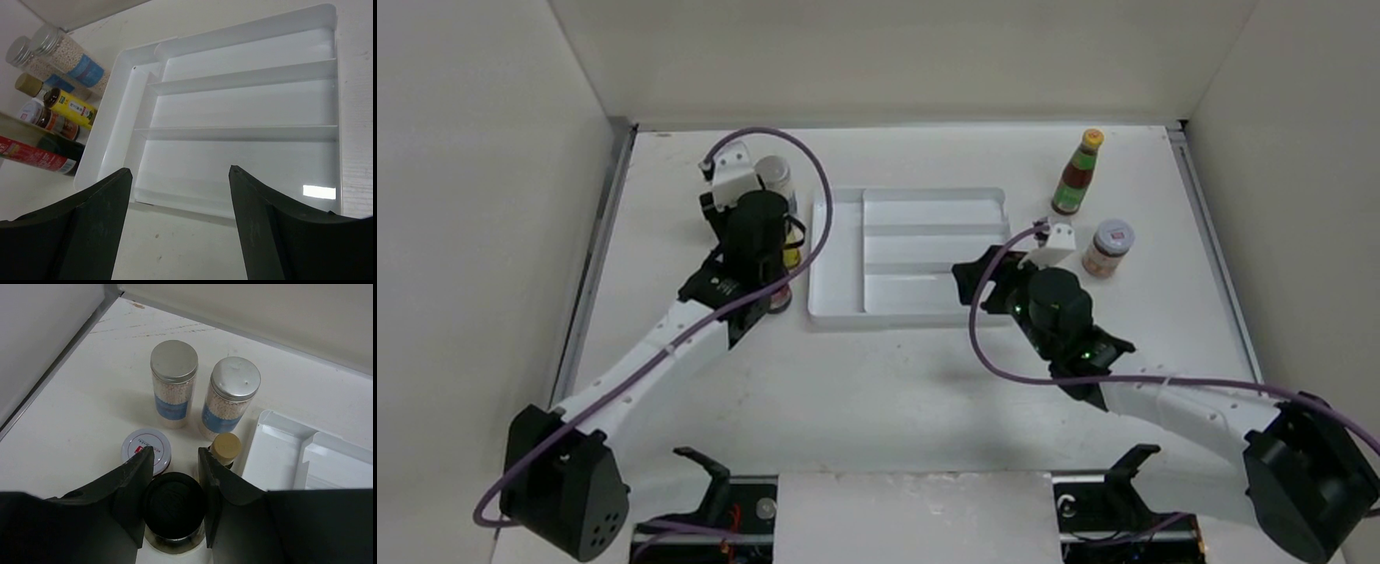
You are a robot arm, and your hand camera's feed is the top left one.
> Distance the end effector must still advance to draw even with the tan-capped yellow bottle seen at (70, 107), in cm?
20.7 centimeters forward.
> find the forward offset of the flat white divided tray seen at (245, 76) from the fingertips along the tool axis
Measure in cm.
That'd be 18.1 centimeters.
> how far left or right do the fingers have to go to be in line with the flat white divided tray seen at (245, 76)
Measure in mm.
It's 83 millimeters to the right.
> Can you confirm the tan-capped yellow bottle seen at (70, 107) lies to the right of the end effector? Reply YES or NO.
NO
